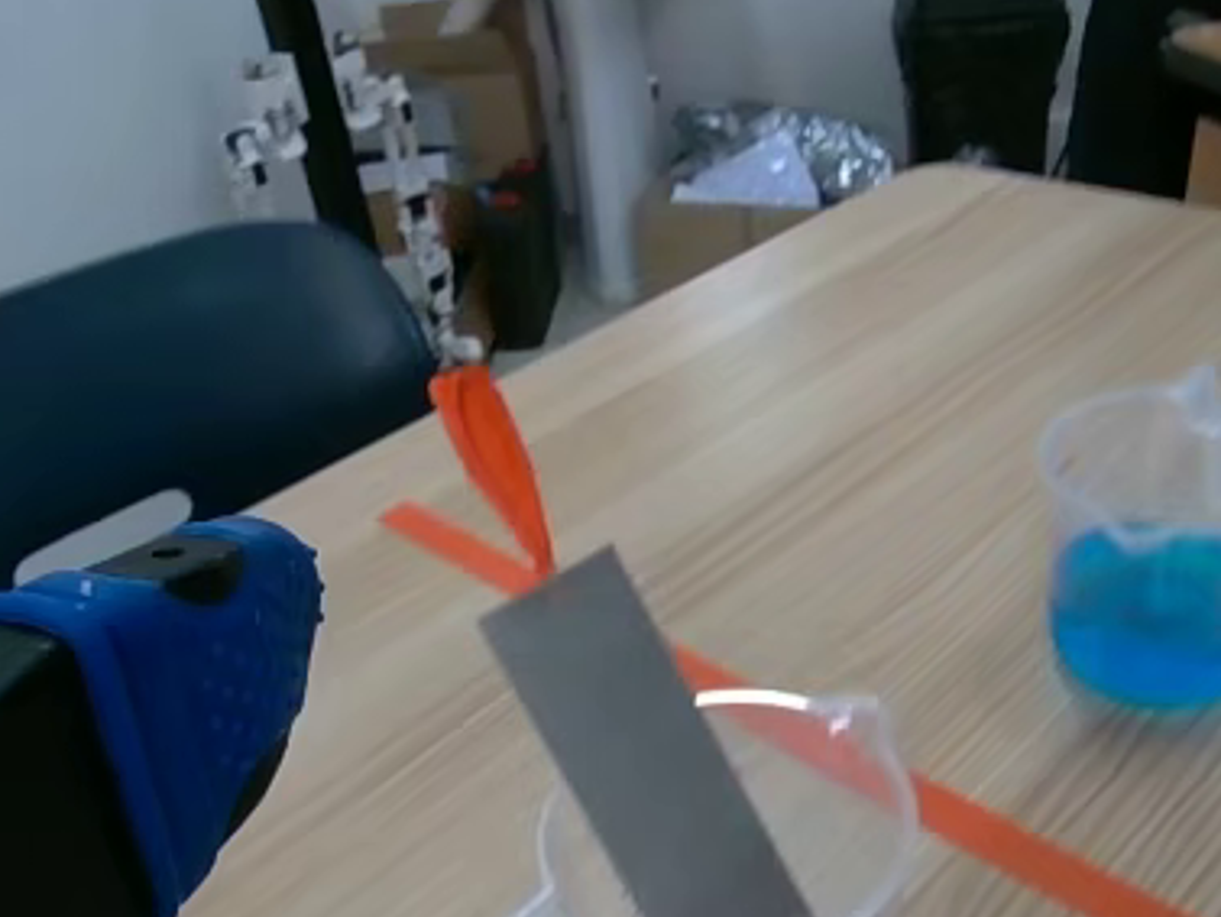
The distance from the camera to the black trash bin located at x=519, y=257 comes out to 243 cm.
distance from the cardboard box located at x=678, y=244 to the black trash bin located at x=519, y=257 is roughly 31 cm
